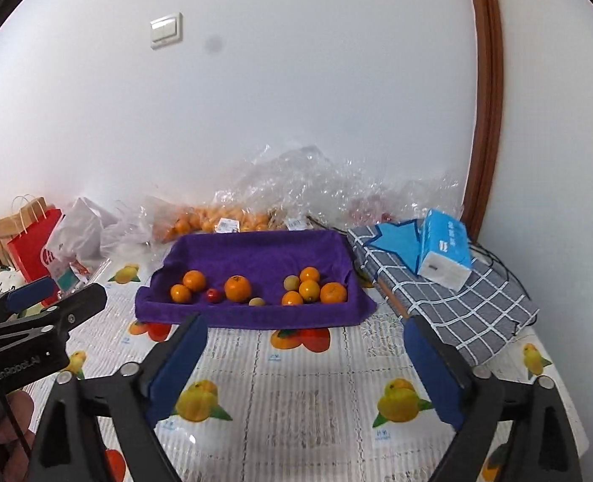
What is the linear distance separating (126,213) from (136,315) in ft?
0.72

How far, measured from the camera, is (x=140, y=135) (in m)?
0.57

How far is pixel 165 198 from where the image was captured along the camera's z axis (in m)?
0.66

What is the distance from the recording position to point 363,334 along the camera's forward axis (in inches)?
13.63

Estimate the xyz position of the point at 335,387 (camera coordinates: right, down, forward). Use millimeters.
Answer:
(46, 179, 279)

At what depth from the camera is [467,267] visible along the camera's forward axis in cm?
35.4

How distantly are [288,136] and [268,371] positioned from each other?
0.50 metres

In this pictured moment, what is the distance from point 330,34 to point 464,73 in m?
0.36

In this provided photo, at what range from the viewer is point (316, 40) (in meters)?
0.46

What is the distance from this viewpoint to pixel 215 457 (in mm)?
198

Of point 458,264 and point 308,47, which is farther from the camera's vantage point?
point 308,47

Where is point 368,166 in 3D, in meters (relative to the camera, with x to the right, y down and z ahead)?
(0.177, -0.184, 0.609)

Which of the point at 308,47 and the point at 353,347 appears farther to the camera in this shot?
the point at 308,47

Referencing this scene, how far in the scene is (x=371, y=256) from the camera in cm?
41.8

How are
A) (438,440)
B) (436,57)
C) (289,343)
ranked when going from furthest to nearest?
(436,57) > (289,343) > (438,440)

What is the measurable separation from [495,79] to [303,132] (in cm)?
52.6

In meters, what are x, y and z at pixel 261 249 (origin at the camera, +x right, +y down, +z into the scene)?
(-0.072, 0.017, 0.525)

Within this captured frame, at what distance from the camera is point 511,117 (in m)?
0.41

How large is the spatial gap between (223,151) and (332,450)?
631 mm

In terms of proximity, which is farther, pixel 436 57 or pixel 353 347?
pixel 436 57

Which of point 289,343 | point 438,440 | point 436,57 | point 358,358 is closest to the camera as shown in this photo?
point 438,440

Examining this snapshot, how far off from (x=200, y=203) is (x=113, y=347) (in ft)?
1.44

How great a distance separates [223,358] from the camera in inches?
12.59
